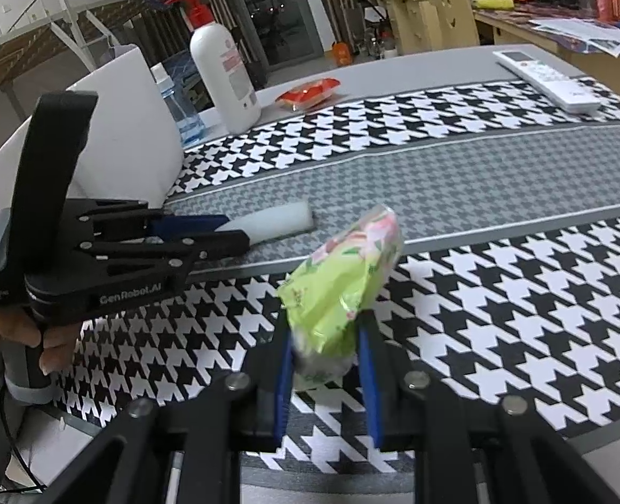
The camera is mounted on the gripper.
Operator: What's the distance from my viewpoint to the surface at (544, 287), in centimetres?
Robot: 13.6 cm
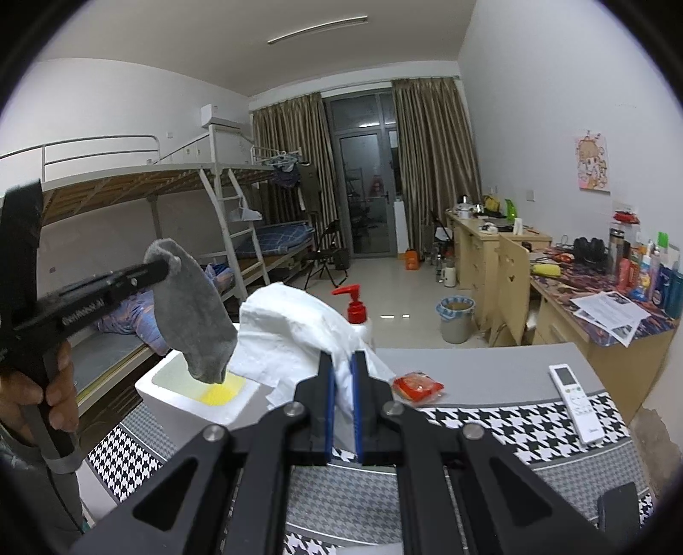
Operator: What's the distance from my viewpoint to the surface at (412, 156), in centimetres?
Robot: 323.8 cm
